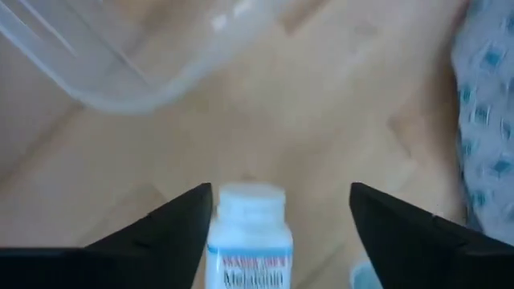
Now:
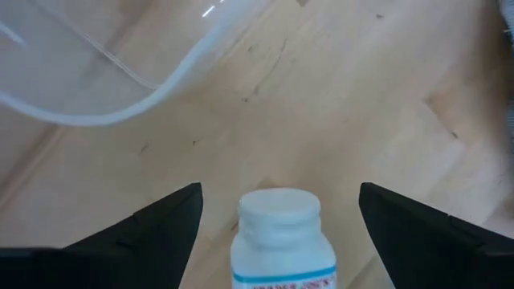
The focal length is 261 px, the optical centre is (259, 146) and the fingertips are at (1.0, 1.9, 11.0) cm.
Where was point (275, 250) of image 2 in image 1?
[244, 231]
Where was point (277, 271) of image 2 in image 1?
[243, 248]
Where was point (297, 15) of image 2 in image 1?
[286, 42]
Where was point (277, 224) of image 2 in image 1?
[248, 210]
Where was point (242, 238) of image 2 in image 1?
[219, 220]
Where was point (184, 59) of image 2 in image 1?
[190, 67]
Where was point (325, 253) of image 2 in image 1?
[284, 238]
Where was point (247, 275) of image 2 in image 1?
[220, 248]
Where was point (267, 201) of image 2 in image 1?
[244, 193]
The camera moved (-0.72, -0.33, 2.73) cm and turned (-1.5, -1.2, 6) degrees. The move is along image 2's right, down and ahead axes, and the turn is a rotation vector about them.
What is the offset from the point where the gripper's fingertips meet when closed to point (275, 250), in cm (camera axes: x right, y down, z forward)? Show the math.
Match in image 1: (244, 231)
Lens distortion: small
Without the rotation = (244, 231) rotated by (1.5, 1.2, -6) degrees = (258, 224)
Parallax in y = 224 - 250 = -26 px
Pixels from centre = 224 - 146 = 78 px
Depth = (focal length * move down - pixels from centre * move ahead) / parallax = (261 * (-0.33) - 78 * 2.73) / (-26) = (-86.13 - 212.94) / (-26) = -299.07 / (-26) = 11.5 cm
Right of the camera = (x - centre x) * depth / focal length = (275 - 259) * 11.5 / 261 = 0.7 cm
Down from the camera = (y - centre y) * depth / focal length = (250 - 146) * 11.5 / 261 = 4.6 cm
From the fingertips = (right, down, depth) - fingertips = (0.7, 4.6, 11.5) - (1.0, 1.9, 11.0) = (-0.3, 2.7, 0.5) cm
If I closed now, would that point be between the fingertips? no
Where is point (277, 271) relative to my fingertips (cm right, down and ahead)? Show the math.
Match in image 1: (243, 248)
Lens distortion: small
Without the rotation = (243, 248) rotated by (1.5, 1.2, -6) degrees = (259, 241)
Parallax in y = 241 - 271 = -30 px
Pixels from centre = 241 - 146 = 95 px
Depth = (focal length * move down - pixels from centre * move ahead) / parallax = (261 * (-0.33) - 95 * 2.73) / (-30) = (-86.13 - 259.35) / (-30) = -345.48 / (-30) = 11.5 cm
Right of the camera = (x - centre x) * depth / focal length = (277 - 259) * 11.5 / 261 = 0.8 cm
Down from the camera = (y - centre y) * depth / focal length = (271 - 146) * 11.5 / 261 = 5.5 cm
From the fingertips = (right, down, depth) - fingertips = (0.8, 5.5, 11.5) - (1.0, 1.9, 11.0) = (-0.2, 3.6, 0.5) cm
If I closed now, would that point be between the fingertips? no
